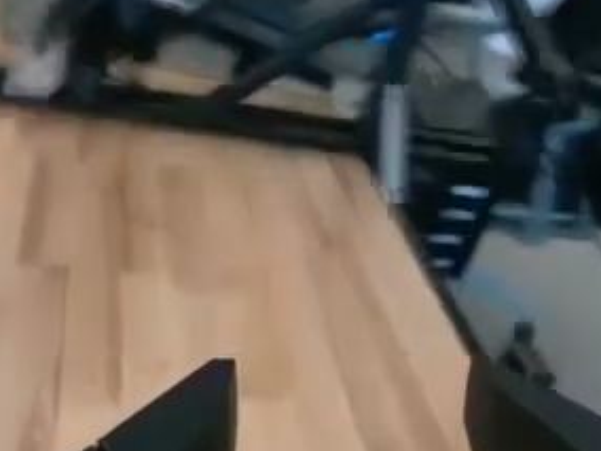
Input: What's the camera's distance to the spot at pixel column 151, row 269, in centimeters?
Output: Roughly 50.8 cm.
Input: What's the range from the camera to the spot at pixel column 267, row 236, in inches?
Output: Roughly 23.1 in.
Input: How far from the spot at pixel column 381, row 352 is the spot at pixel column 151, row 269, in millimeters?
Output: Roughly 189 mm.
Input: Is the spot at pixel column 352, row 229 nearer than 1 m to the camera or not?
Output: Yes.
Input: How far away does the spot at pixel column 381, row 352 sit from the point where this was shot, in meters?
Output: Roughly 0.536 m.
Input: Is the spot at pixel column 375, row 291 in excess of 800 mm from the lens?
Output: No.
